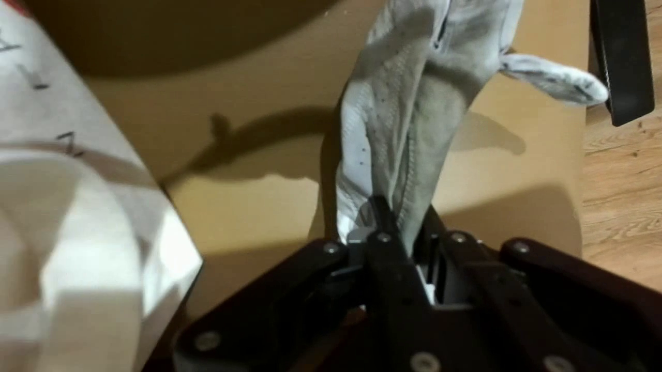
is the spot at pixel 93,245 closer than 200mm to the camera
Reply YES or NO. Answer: YES
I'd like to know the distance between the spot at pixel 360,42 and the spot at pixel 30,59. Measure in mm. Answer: 141
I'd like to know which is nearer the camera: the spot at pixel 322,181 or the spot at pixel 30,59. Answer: spot at pixel 30,59
